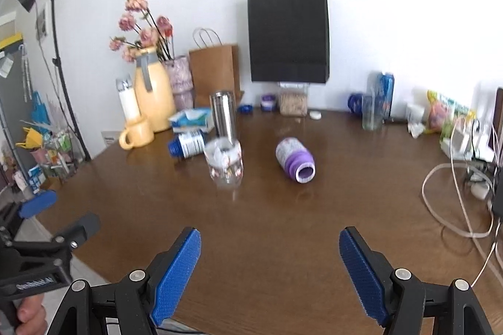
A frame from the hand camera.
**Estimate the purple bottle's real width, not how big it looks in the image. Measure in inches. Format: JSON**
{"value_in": 2.4}

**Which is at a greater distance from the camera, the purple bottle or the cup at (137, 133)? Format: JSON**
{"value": "cup"}

